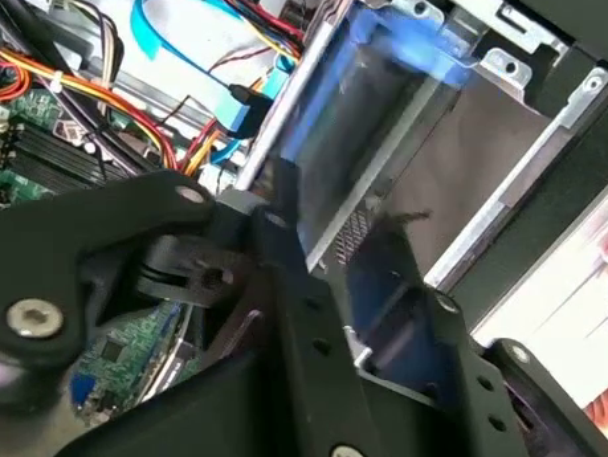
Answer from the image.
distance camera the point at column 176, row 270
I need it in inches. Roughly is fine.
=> 4in
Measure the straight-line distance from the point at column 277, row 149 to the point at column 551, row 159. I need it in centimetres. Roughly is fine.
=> 9cm
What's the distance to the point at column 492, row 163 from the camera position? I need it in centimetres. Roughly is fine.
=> 24cm
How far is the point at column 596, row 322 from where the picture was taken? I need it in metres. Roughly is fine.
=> 0.42m
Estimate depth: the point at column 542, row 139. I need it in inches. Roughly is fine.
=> 7in
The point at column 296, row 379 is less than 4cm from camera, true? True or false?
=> false
